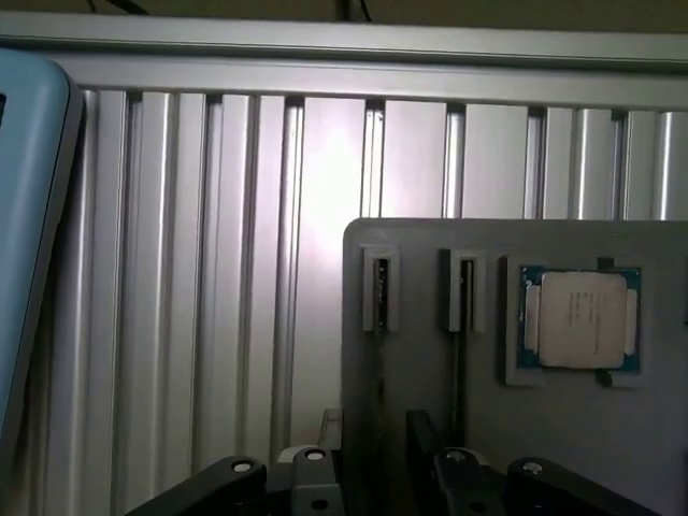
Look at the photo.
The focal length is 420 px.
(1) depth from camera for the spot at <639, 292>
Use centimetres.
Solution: Around 18.8cm
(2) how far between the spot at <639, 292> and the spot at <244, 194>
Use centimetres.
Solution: Around 18.8cm
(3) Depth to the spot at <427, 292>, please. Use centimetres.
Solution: Around 19.9cm
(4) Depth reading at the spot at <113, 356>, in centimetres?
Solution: Around 20.7cm
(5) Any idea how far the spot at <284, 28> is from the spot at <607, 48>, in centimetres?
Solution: Around 15.7cm
